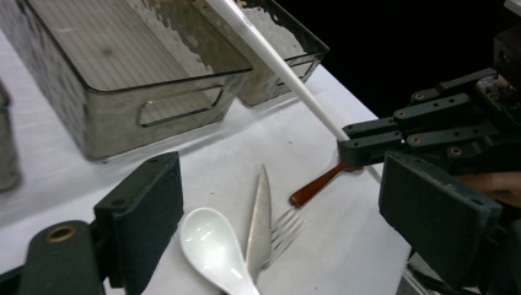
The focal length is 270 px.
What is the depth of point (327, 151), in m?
0.372
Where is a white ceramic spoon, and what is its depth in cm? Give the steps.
Position in the image: (210, 247)
Edge pixels: (193, 265), (239, 247)
Span in the image = √((239 - 193)² + (265 - 247)²) = 49 px
Actual span ≈ 3.7 cm
Depth = focal length · actual span / span in the image = 270 · 3.7 / 49 = 20.4 cm
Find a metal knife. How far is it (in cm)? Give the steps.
Position in the image: (259, 236)
Edge pixels: (250, 222), (271, 225)
Span in the image = √((271 - 250)² + (225 - 222)²) = 21 px
Actual span ≈ 1.9 cm
Depth = focal length · actual span / span in the image = 270 · 1.9 / 21 = 24.4 cm
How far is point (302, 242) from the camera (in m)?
0.258
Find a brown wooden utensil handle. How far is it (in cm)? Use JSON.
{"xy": [301, 197], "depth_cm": 28.4}
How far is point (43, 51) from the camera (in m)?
0.191
